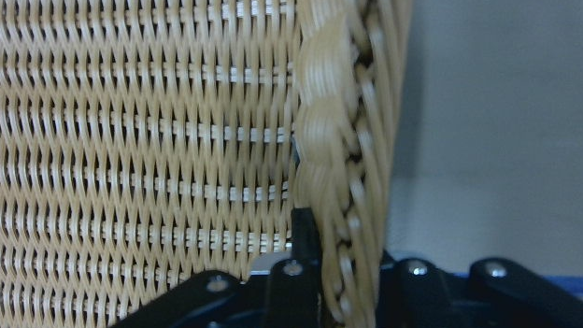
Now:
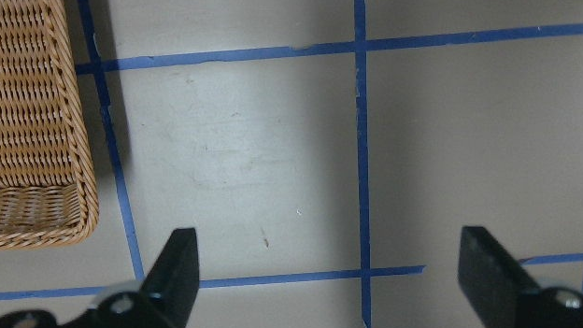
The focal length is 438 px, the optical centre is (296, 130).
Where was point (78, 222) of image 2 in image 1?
out of view
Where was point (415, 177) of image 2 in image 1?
out of view
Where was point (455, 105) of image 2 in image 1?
out of view
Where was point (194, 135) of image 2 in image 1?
out of view
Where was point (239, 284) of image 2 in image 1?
out of view
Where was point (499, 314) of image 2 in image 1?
on the gripper
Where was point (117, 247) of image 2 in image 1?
out of view
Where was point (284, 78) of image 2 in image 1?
out of view
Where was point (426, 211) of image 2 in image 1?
out of view
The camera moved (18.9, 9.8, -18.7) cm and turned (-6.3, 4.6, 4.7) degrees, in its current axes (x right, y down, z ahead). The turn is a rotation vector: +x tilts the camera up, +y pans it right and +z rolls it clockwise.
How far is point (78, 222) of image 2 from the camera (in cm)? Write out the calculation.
In image 1: out of view, so can't triangulate
Estimated depth ≈ 36.9 cm
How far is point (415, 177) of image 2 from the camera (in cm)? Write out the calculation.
In image 1: out of view, so can't triangulate
Estimated depth ≈ 42.5 cm
